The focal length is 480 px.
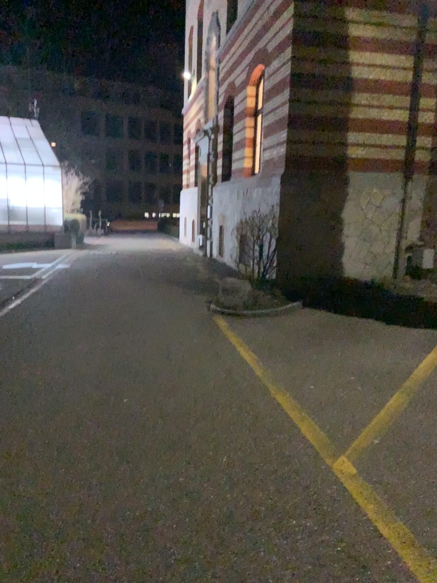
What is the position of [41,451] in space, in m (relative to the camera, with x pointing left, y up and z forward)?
(1.18, -1.10, 3.22)

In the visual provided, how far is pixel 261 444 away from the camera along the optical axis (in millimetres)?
3285

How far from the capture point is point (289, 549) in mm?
2258

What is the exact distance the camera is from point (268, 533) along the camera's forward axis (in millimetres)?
2371

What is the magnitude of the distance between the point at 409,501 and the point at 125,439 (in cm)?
184

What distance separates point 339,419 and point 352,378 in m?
0.93

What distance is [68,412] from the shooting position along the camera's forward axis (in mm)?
3836

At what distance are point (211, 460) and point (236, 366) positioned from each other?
1921 millimetres

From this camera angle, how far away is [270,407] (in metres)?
3.88

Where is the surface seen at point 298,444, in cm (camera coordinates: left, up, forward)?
(-55, -108, 328)

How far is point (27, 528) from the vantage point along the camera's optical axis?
2420 millimetres

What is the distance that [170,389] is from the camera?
4.33 m

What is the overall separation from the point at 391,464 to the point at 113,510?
1.71 m

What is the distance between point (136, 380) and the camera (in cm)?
455

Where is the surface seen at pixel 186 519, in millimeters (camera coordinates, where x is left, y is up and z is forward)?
(159, -1202, 2484)

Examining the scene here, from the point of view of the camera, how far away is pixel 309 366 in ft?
16.0
